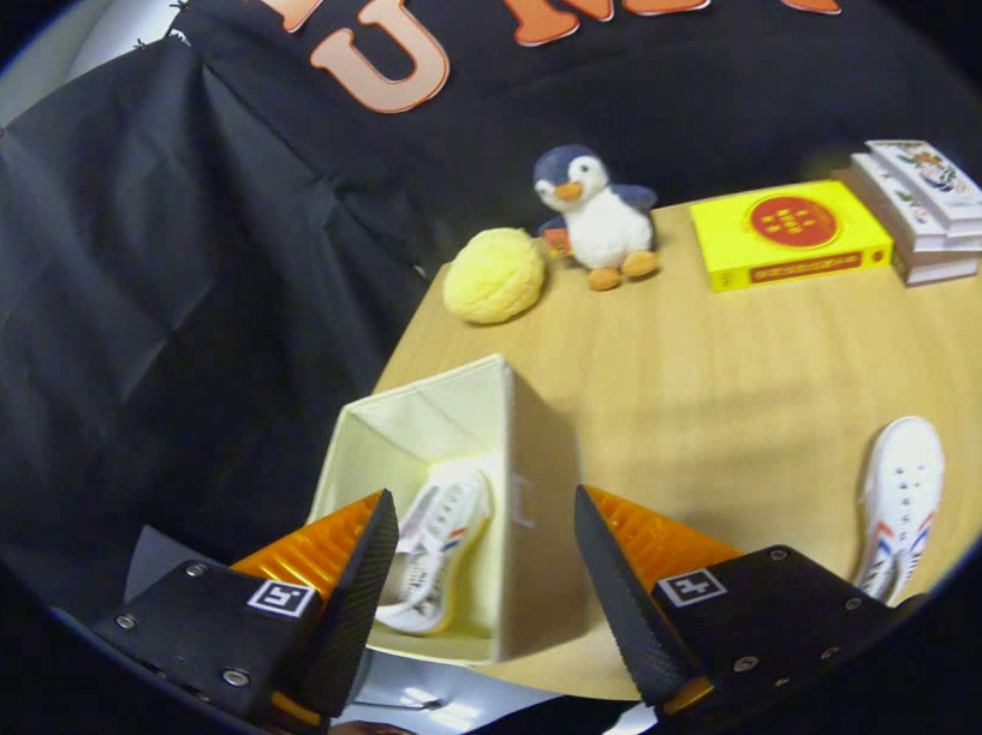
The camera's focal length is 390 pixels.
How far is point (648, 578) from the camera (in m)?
0.075
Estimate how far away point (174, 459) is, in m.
0.705
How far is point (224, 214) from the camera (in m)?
0.839
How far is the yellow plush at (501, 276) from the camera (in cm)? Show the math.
Real span ≈ 14.8 cm
Opposite edges: (446, 276), (543, 276)
Span in the image = 543 - 446 = 97 px
Distance = focal length * real span / span in the image = 390 * 14.8 / 97 = 59.5 cm
